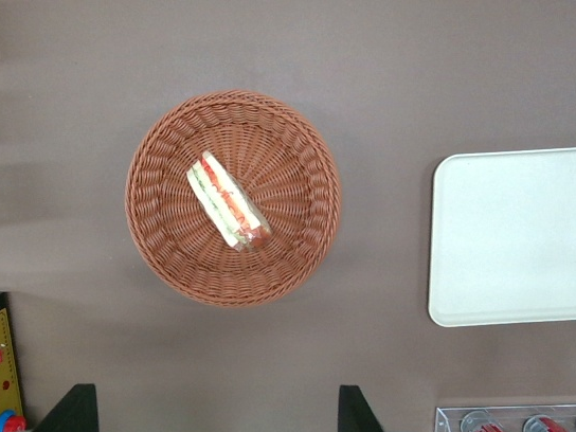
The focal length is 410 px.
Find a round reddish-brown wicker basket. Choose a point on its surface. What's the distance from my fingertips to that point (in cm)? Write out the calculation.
Where the fingertips would meet: at (221, 391), depth ≈ 16.3 cm
Round reddish-brown wicker basket: at (154, 244), depth ≈ 59.2 cm
Forward = object depth − fingertip depth = 59.2 − 16.3 = 42.9 cm
Right of the fingertips ≈ -12.9 cm
Down from the fingertips ≈ -7.5 cm
Total distance = √(forward² + right² + down²) = √(42.9² + (-12.9)² + (-7.5)²) = 45.4 cm
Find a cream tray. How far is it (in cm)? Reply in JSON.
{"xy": [514, 237], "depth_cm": 62.2}
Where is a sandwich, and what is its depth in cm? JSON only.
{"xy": [227, 203], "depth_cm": 51.5}
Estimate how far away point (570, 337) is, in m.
0.66
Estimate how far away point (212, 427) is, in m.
0.70
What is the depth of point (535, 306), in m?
0.65
